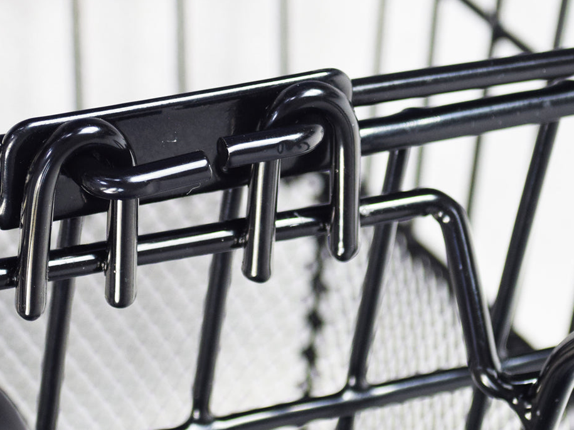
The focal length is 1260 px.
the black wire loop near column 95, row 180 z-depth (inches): 8
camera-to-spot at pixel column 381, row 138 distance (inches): 10
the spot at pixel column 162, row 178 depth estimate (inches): 8
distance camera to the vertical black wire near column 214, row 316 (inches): 11
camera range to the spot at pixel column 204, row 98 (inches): 9
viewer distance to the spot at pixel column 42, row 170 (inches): 8
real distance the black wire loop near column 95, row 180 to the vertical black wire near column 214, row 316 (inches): 3
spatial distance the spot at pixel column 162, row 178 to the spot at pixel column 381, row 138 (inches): 2
